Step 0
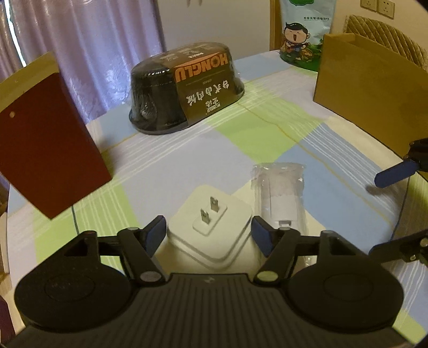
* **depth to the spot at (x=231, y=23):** 577 mm
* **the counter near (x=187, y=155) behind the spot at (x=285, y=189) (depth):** 67 mm
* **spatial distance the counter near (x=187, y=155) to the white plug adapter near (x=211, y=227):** 119 mm
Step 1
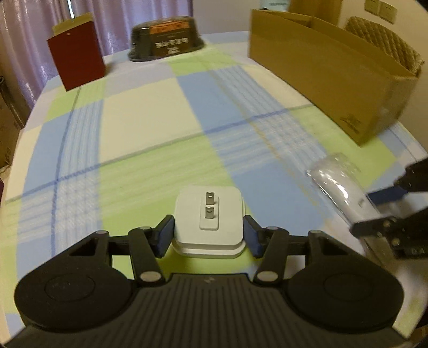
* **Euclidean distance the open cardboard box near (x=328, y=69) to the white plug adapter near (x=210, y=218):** 283 mm
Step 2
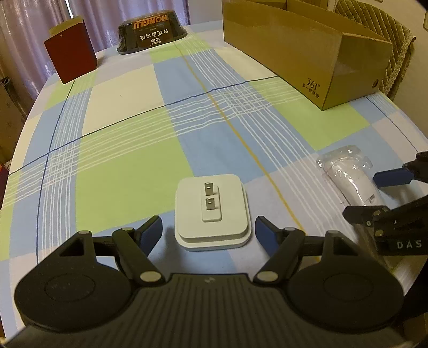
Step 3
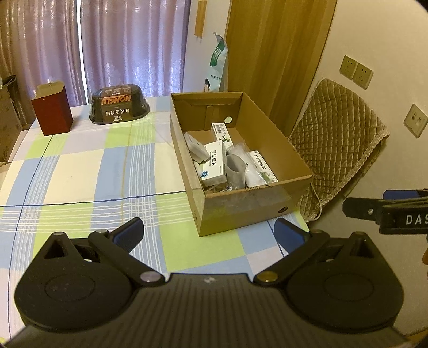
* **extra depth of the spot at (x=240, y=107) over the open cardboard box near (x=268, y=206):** 212 mm
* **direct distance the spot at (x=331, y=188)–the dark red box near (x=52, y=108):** 1047 mm
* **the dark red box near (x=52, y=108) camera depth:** 440 mm
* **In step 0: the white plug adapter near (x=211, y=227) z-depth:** 142 mm
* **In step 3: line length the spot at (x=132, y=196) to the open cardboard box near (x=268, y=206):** 279 mm
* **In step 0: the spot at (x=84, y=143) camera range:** 177 mm
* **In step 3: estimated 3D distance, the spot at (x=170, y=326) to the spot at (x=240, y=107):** 582 mm
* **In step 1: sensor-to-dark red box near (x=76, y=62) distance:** 315 mm
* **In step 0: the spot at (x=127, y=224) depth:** 185 mm
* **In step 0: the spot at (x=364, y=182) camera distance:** 191 mm
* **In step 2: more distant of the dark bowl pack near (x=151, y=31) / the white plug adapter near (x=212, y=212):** the dark bowl pack
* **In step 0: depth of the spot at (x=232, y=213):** 148 mm
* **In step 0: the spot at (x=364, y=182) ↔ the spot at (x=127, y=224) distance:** 275 mm
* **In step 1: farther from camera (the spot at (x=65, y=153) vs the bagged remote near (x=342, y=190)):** the spot at (x=65, y=153)
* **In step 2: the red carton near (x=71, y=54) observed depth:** 343 mm
